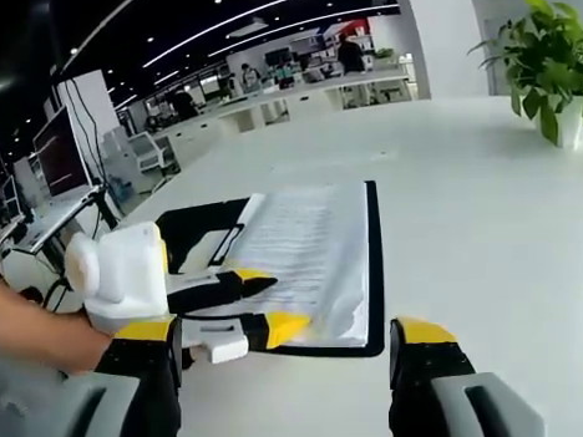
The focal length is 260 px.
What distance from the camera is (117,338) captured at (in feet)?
0.35

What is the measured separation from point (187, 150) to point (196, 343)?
2930mm

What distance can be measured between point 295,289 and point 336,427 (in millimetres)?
149

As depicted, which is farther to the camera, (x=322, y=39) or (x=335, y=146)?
(x=322, y=39)

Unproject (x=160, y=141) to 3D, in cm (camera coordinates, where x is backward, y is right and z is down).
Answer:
(-302.6, -171.5, -100.4)

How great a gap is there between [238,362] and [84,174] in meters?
0.61

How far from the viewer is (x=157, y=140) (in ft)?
9.90

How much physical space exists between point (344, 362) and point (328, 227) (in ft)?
0.63

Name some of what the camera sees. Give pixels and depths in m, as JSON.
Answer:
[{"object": "pages", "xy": [313, 242], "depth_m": 0.333}]

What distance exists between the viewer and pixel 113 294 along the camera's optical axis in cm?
13.3

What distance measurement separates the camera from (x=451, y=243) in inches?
10.57

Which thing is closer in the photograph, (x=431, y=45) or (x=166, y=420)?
(x=166, y=420)

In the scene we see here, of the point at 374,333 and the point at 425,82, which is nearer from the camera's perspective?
the point at 374,333

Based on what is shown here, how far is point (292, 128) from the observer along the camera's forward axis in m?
0.98

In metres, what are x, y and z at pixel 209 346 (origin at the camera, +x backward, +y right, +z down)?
(-0.171, -0.059, 0.096)

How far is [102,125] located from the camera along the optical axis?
11.140 feet

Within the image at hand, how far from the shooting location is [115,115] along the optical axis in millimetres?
3653

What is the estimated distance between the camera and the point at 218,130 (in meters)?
2.58
